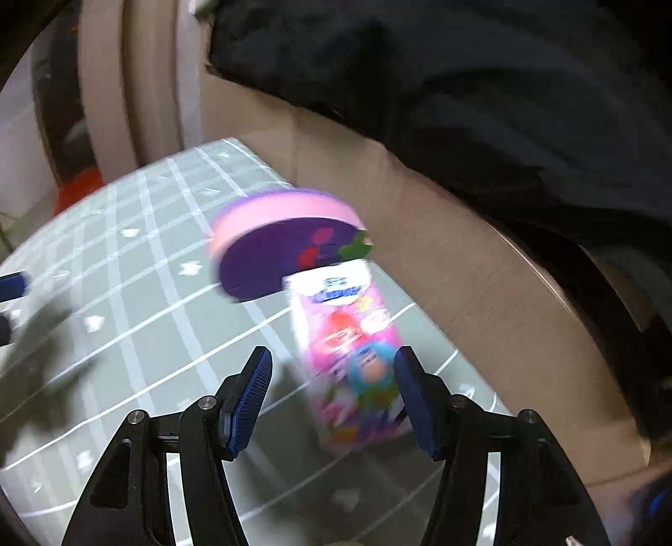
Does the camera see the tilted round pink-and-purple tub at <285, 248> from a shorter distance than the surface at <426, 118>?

no

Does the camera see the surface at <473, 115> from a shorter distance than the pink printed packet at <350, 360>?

yes

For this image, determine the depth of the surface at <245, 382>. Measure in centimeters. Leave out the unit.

8.7

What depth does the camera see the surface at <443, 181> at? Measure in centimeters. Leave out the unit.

13.2

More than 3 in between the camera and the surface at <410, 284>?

yes

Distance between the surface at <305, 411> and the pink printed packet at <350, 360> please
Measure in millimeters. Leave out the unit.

41

